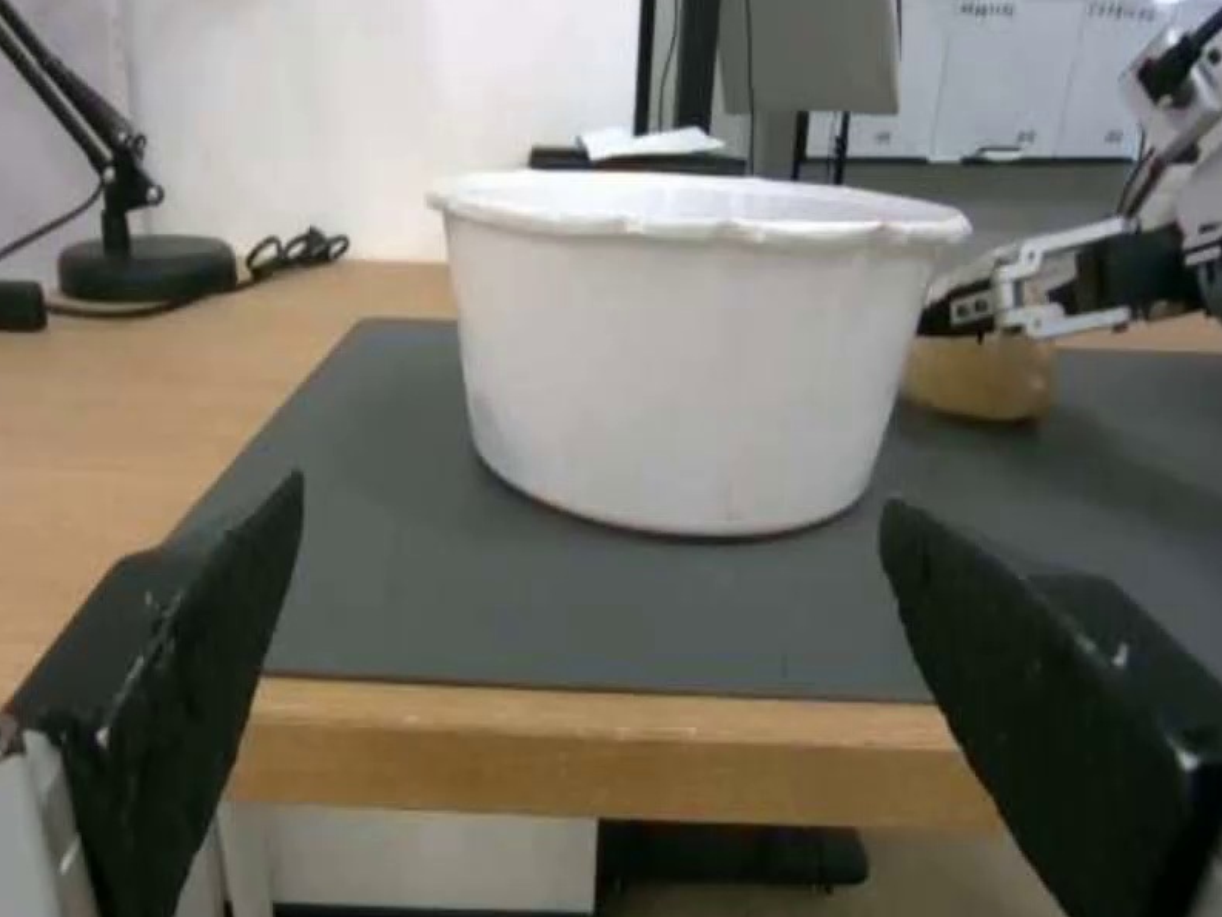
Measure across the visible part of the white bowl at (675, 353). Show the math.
Real size ~ 18.3 cm
Edges: (459, 342), (902, 366)
Size in the image = sqrt((902 - 459)**2 + (366 - 342)**2) = 444 px
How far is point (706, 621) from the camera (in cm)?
26.7
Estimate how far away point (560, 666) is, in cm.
24.5
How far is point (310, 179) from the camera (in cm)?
81.8
